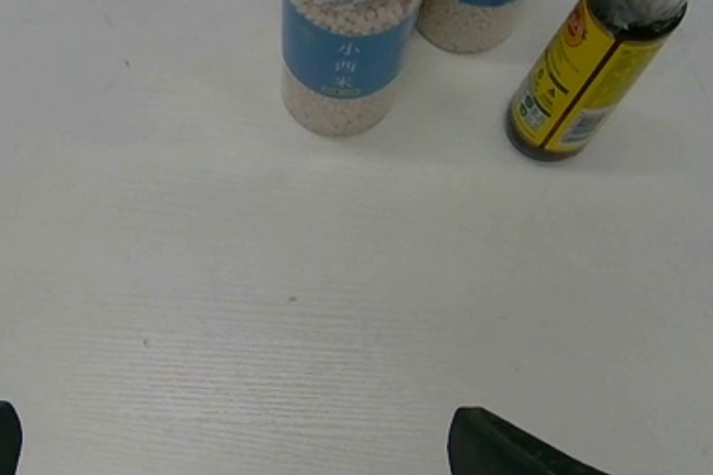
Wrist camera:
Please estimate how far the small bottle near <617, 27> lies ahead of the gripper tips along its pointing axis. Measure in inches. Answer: Approximately 7.0 in
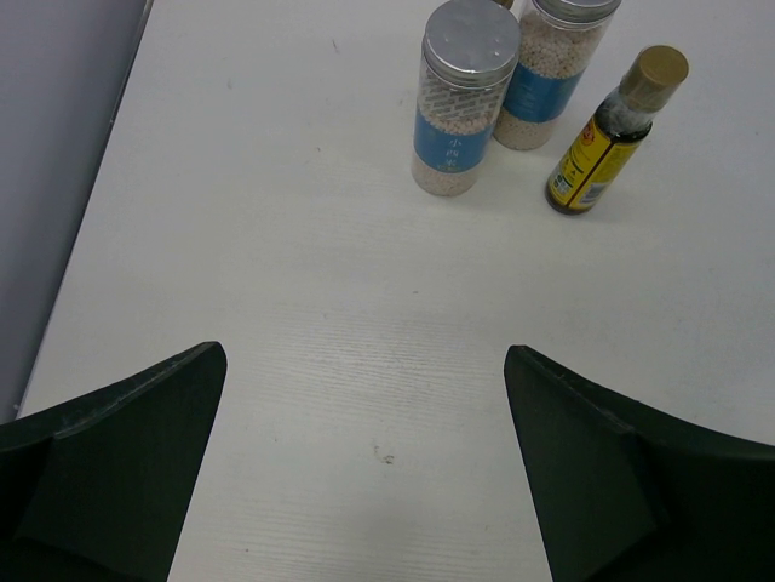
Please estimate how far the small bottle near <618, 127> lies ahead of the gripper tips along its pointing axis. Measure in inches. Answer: Approximately 7.4 in
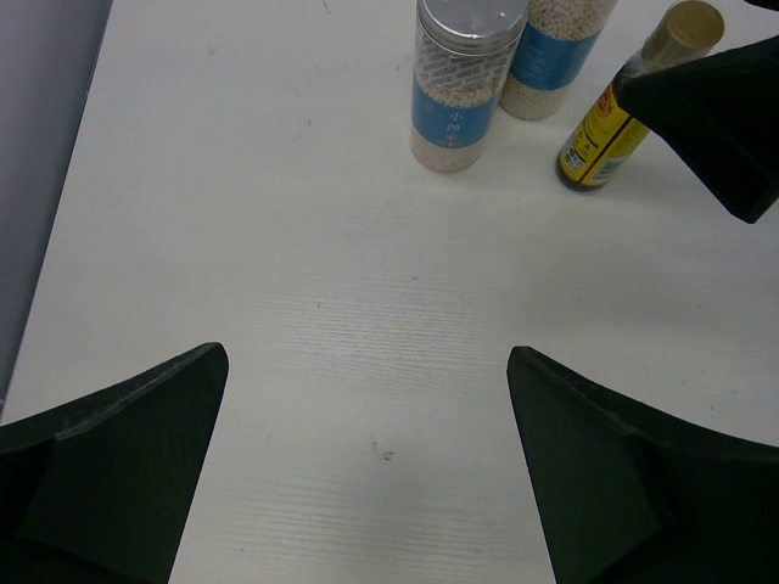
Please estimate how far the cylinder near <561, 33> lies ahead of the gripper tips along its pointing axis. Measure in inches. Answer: Approximately 9.0 in
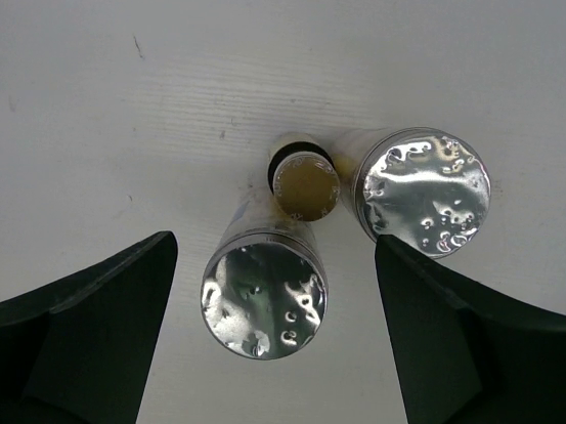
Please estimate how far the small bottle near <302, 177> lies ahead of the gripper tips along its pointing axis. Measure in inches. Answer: Approximately 1.1 in
